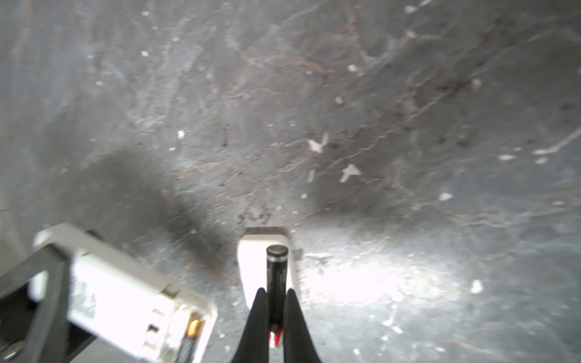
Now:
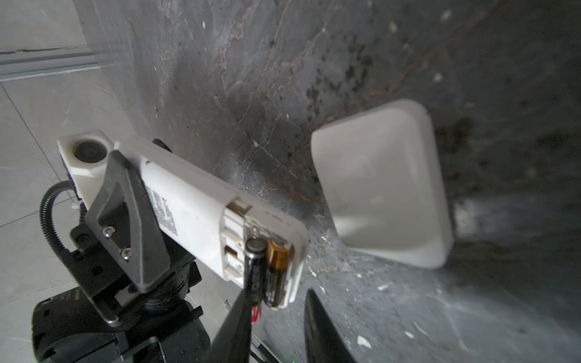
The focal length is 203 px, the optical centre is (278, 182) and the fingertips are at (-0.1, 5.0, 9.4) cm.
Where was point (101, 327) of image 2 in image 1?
out of view
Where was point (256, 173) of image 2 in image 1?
[187, 251]
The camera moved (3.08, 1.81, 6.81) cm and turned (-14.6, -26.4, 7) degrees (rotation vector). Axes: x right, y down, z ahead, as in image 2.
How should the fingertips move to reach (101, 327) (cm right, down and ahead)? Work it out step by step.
In image 1: out of view, so can't triangulate
Estimated depth ≈ 17.3 cm
Right of the camera ≈ -15.1 cm
Down from the camera ≈ 11.7 cm
Offset = (right, down, depth) − fingertips = (-15.1, 11.7, 17.3) − (-0.1, 5.0, 9.4) = (-15.0, 6.7, 7.9) cm
Between the fingers? no
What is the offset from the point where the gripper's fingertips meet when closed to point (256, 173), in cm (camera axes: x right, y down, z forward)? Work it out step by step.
In image 1: (187, 251)
Lens distortion: small
With the camera's turn undone = (187, 251) rotated by (14.6, 26.4, -7) degrees = (293, 197)
Parallax in x = 293 − 256 = 37 px
Pixels from centre = 293 − 278 = 15 px
Depth = (focal length × move right − pixels from centre × move ahead) ÷ parallax = (203 × 3.08 − 15 × 6.81) ÷ 37 = (625.24 − 102.15) ÷ 37 = 523.09 ÷ 37 = 14.1 cm
Right of the camera = (x − centre x) × depth ÷ focal length = (256 − 278) × 14.1 ÷ 203 = -1.5 cm
Down from the camera = (y − centre y) × depth ÷ focal length = (173 − 182) × 14.1 ÷ 203 = -0.6 cm
Offset = (right, down, depth) − fingertips = (-1.5, -0.6, 14.1) − (-0.1, 5.0, 9.4) = (-1.4, -5.6, 4.7) cm
Between the fingers? no
